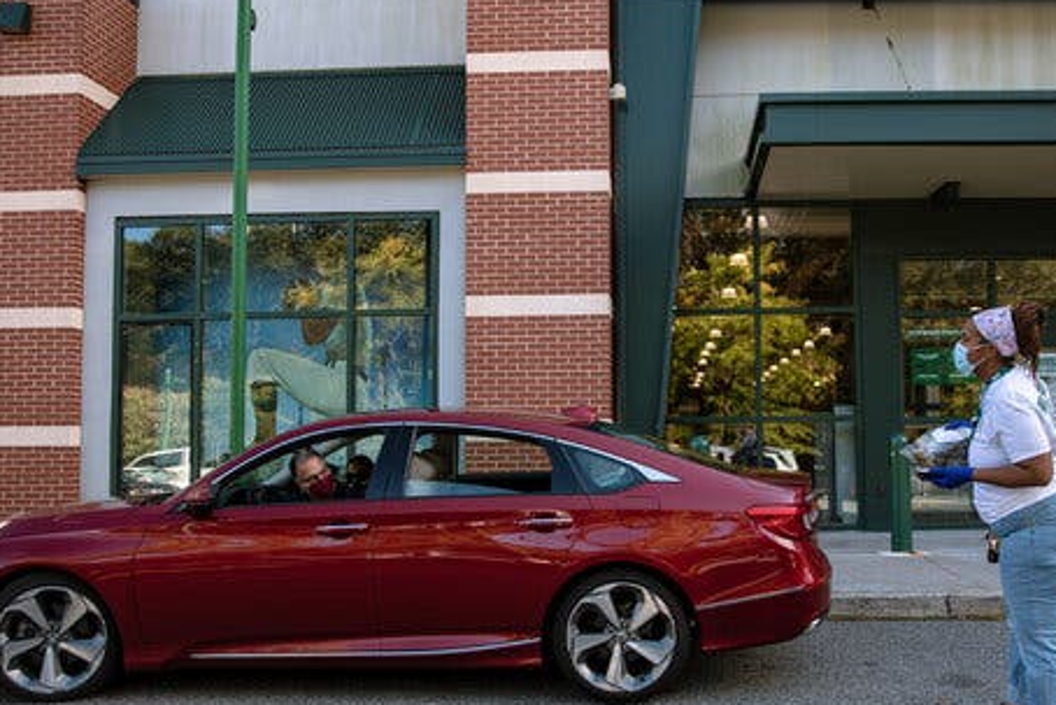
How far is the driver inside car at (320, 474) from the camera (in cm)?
631.1
